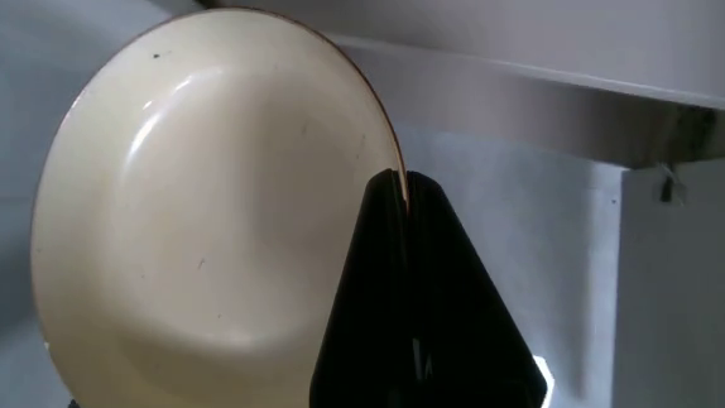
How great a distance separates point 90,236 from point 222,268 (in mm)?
58

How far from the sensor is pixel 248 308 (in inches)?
7.11

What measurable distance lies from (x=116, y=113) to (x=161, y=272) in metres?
0.072

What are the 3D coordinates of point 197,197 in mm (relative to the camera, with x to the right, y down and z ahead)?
(-73, -3, 185)

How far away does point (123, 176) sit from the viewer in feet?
0.608

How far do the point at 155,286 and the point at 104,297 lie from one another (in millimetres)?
20

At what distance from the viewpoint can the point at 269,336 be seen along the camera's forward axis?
0.582 ft

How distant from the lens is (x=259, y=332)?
0.178 meters

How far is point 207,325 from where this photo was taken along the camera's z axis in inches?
7.13

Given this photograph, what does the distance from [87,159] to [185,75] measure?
0.183 ft

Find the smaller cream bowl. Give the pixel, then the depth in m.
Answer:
[211,210], 0.184 m

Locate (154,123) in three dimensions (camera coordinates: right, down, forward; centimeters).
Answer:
(-9.1, -3.6, 18.3)

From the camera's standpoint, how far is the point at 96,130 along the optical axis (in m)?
0.177

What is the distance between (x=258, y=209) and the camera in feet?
0.590

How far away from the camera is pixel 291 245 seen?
178mm
